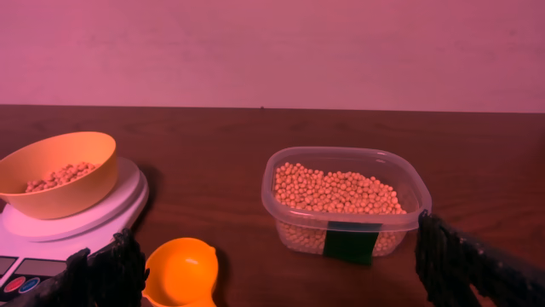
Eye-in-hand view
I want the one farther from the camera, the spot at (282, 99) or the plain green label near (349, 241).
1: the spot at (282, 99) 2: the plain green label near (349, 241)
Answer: 1
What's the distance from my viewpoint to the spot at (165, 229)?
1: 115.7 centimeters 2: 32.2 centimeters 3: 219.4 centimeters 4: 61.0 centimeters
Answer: 2
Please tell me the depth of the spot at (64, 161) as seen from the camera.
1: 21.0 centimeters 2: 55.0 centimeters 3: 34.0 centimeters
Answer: 3
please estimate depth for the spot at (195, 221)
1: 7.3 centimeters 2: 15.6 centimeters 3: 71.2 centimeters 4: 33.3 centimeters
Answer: 4
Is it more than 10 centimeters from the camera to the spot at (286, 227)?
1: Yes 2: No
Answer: 1
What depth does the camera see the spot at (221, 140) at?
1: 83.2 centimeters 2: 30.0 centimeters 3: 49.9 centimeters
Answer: 3
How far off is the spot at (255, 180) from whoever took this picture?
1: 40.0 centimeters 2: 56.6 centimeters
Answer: 1
